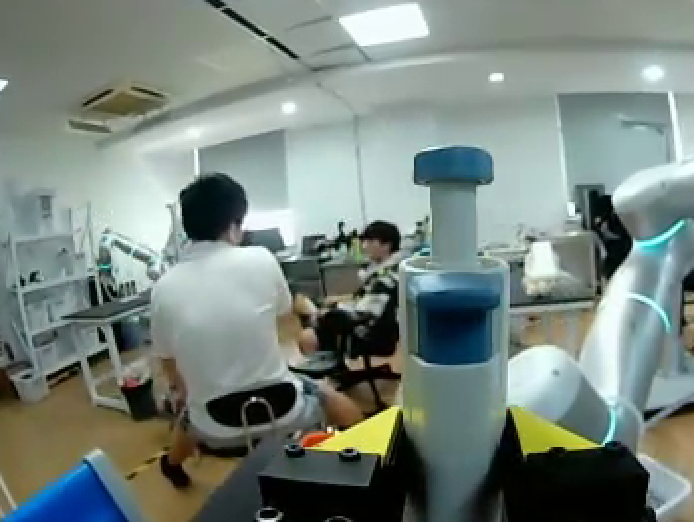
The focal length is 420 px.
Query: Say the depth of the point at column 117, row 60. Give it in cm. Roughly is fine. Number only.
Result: 268
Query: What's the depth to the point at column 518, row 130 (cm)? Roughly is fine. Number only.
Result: 479
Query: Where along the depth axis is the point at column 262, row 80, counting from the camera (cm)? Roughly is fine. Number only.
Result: 391
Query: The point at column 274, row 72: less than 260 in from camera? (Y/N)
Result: Y.
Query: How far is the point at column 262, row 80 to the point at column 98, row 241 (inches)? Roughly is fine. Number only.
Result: 111
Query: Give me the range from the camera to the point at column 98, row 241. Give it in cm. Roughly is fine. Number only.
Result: 461
